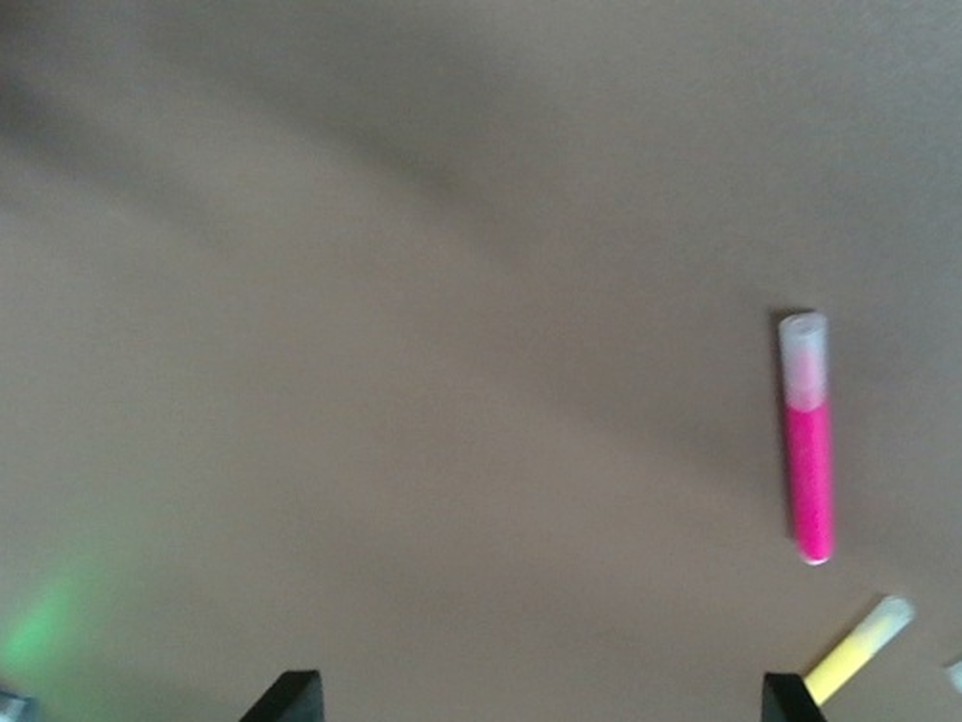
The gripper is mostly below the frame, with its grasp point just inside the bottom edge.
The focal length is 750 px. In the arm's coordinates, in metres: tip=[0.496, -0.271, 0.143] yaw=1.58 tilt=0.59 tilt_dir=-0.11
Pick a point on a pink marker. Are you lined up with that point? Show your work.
Pink marker: at (803, 333)
Going straight down, the gripper lands at: (589, 351)
Offset right in the picture: about 0.077 m
Offset up in the picture: about 0.012 m
Picture right, in the arm's axes = (cos(yaw), sin(yaw)) = (cos(1.58), sin(1.58)) = (-0.009, 1.000)
Picture up, in the arm's axes = (-sin(yaw), cos(yaw)) = (-1.000, -0.009)
Move = offset right * picture right + offset up * picture up = 0.077 * (-0.009, 1.000) + 0.012 * (-1.000, -0.009) = (-0.013, 0.077) m
Target = tip + move = (0.496, -0.271) + (-0.013, 0.077) = (0.483, -0.194) m
Length of the move = sqrt((-0.013)^2 + 0.077^2) = 0.078 m
Lined up (within 0.02 m)? 0.078 >= 0.02, so no
